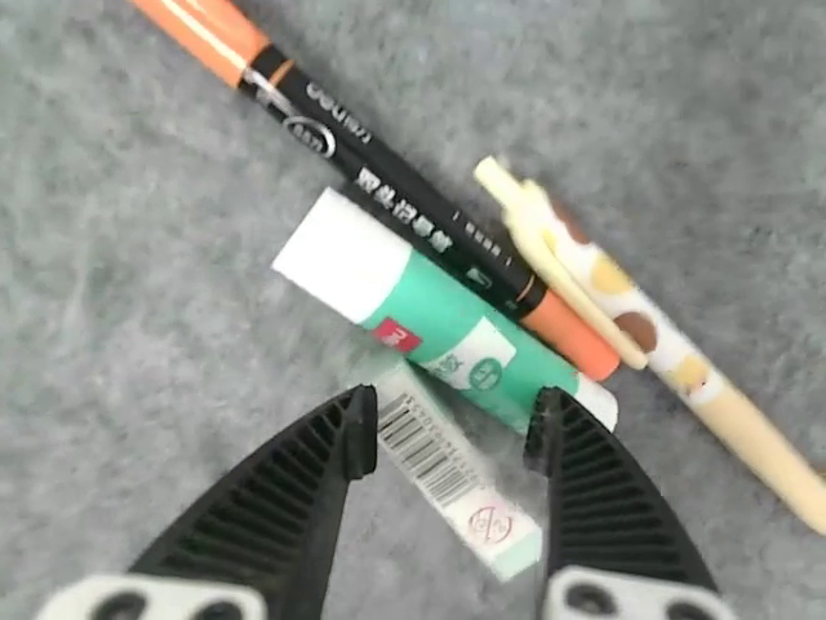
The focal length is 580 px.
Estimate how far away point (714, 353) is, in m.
0.149
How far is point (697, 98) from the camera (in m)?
0.135
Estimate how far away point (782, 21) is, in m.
0.134
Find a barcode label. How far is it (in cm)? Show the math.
Location: (445, 482)
Opposite edges: (384, 406), (461, 496)
Span in the image = √((461 - 384)² + (496 - 406)²) = 118 px
True span ≈ 2.7 cm
Depth = focal length · true span / span in the image = 580 · 2.7 / 118 = 13.3 cm
